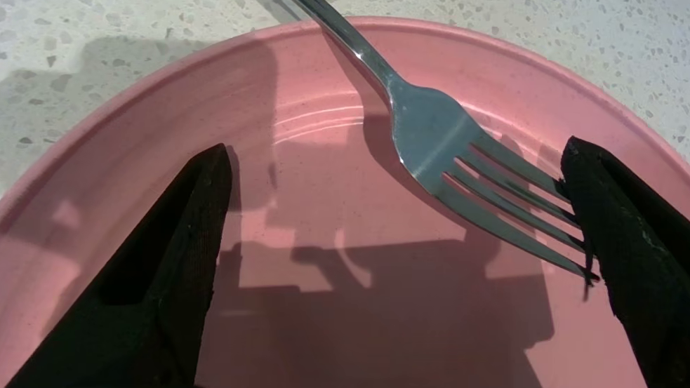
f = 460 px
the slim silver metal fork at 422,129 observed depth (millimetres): 120
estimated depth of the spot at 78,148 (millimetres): 93
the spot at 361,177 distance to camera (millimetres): 131
